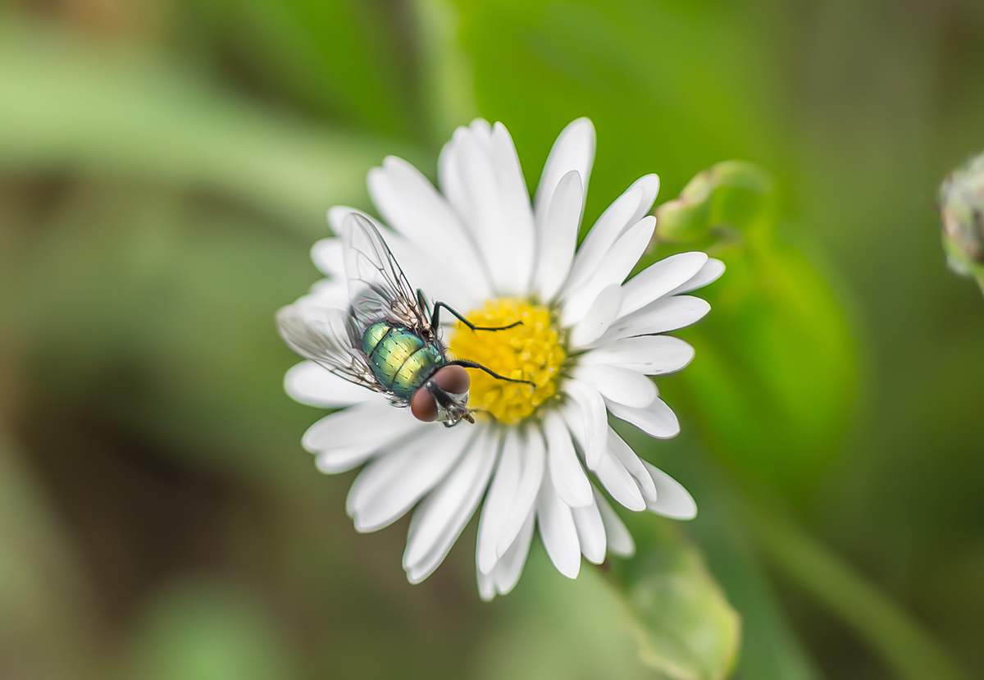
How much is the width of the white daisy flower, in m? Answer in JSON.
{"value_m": 0.022}

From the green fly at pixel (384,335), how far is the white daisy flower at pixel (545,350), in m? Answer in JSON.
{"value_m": 0.009}

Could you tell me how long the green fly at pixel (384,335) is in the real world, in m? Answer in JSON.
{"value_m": 0.011}

